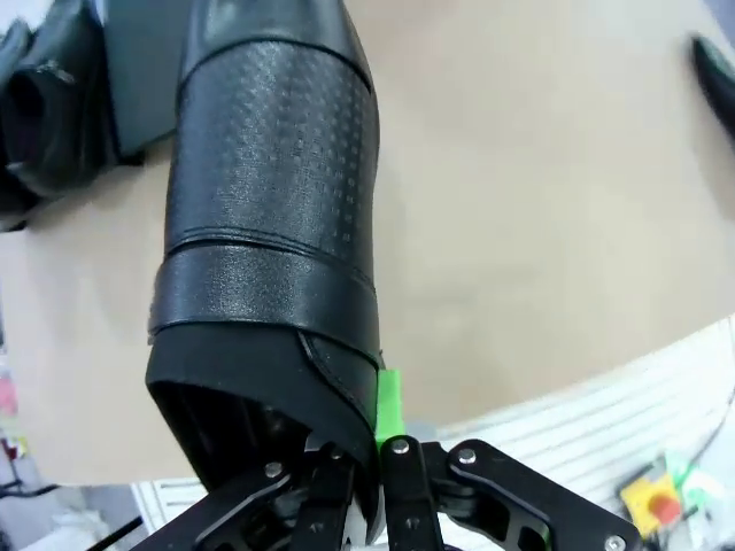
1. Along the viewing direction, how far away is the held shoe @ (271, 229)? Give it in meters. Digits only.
0.107
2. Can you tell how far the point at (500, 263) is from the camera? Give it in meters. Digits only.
0.402
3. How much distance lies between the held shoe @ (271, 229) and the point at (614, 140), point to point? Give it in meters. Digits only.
0.454
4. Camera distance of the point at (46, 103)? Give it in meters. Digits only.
0.272
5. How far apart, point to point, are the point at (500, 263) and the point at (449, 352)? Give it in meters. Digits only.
0.102
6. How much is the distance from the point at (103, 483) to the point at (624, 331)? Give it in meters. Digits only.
0.635
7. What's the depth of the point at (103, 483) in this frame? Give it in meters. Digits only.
0.400
